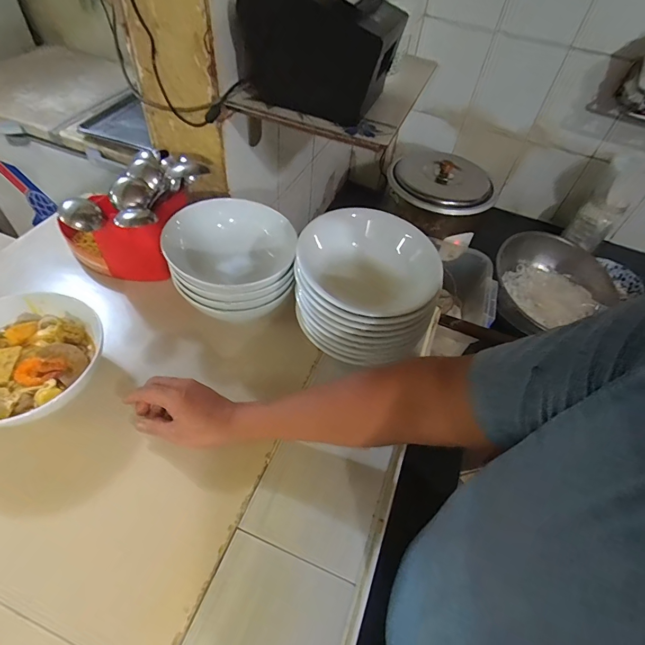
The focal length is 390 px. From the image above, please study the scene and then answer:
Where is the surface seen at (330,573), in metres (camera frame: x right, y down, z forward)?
(0.009, 0.282, 0.437)

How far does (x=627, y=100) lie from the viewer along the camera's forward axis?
40.47 inches

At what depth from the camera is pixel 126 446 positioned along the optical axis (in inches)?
20.08

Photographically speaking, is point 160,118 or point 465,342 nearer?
point 160,118

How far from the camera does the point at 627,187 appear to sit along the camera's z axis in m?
1.13

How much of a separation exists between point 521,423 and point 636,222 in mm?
1229

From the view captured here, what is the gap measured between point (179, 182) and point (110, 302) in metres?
0.33

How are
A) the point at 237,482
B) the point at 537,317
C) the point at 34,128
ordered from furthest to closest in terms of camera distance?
the point at 34,128
the point at 537,317
the point at 237,482

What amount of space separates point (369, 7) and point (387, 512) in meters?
0.71

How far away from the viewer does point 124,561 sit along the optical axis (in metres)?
0.43

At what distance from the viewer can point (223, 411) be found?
1.590ft

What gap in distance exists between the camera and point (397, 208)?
102.0 centimetres

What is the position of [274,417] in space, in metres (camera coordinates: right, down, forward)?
(-0.057, 0.114, 0.465)

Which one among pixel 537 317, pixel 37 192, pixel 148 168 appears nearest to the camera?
pixel 148 168

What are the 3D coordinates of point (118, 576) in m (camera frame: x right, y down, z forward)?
(-0.220, 0.275, 0.419)

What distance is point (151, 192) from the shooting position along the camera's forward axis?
593mm

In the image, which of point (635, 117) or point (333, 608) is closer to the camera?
point (333, 608)

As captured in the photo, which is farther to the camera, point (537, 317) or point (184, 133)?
point (537, 317)

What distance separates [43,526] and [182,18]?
64.7cm

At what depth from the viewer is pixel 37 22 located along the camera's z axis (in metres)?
1.62

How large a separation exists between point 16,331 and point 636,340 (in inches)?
26.30

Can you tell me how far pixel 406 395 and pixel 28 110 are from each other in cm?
148.0

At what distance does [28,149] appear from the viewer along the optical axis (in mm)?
1247
